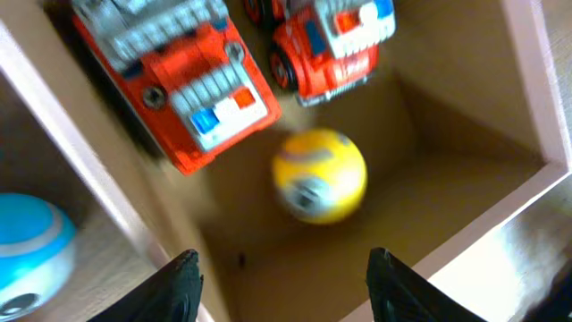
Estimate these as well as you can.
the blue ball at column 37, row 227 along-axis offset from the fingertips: 0.04 m.
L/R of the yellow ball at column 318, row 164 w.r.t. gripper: Right.
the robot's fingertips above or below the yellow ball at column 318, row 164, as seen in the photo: Below.
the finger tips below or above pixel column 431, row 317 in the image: Above.
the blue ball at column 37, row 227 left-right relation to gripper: Left.
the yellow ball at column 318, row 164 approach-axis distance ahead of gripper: 0.08 m.
